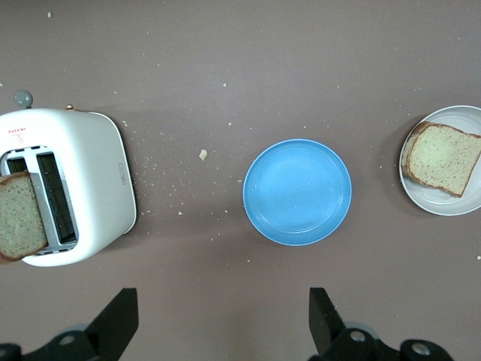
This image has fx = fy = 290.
1. If a crop mistakenly cut the toaster out of the photo, which half was kept, left or right?
A. left
B. right
B
2. Is the claim 'the toaster is not on the right side of the photo' correct?
A. no
B. yes
B
